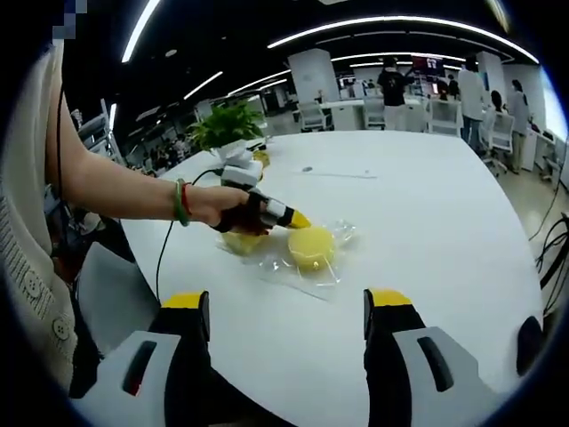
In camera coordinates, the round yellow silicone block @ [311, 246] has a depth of 29.8 centimeters.
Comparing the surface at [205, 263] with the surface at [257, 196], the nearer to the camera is the surface at [257, 196].
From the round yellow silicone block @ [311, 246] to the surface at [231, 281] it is 16.4 centimeters.
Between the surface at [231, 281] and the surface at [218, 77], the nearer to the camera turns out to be the surface at [231, 281].
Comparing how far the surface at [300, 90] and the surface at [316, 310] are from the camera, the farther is the surface at [300, 90].
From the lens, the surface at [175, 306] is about 8.0 centimeters away.
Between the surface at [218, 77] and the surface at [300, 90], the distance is 257.4 centimeters.
